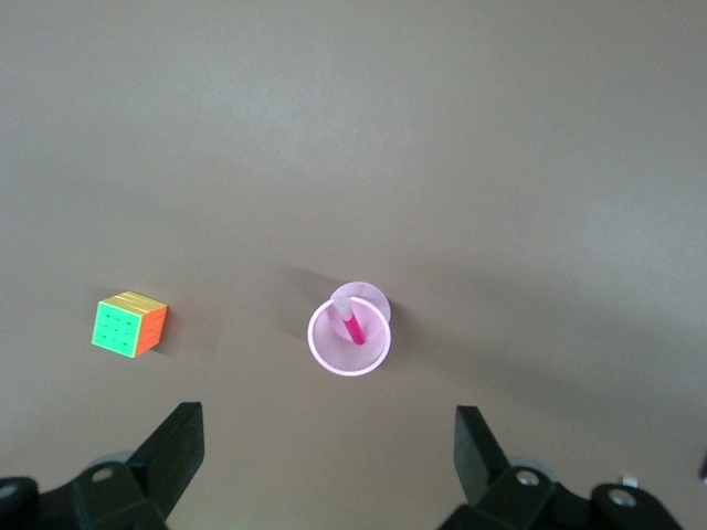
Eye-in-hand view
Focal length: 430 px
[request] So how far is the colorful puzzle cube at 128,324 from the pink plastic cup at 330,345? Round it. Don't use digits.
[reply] Twenty-six centimetres
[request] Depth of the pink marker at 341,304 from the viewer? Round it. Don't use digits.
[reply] Forty-five centimetres
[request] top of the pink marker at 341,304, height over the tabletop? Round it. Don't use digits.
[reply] Eleven centimetres
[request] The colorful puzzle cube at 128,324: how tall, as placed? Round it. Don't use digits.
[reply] Six centimetres
